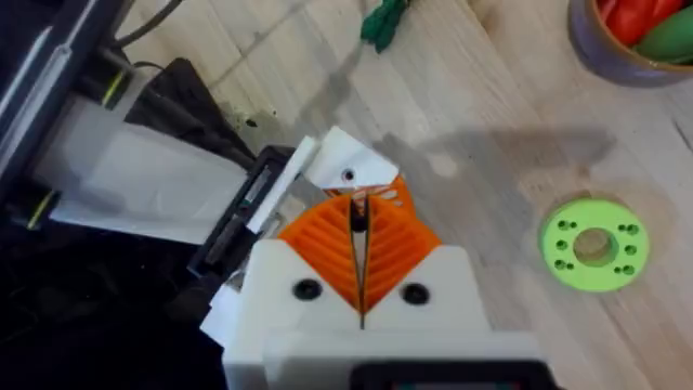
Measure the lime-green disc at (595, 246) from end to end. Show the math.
Actual size ≈ 8.7 cm
Endpoints: (595, 199), (595, 290)
Size in the image = 290 - 199 = 91 px
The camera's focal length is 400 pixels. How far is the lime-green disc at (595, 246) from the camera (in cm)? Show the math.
Depth = focal length × actual size / size in the image = 400 × 8.7 / 91 = 38.2 cm
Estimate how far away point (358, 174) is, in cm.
25.3
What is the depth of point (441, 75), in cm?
40.2
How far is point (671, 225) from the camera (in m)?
0.369
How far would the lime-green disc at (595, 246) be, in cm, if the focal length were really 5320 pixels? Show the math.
Depth = focal length × actual size / size in the image = 5320 × 8.7 / 91 = 508.6 cm
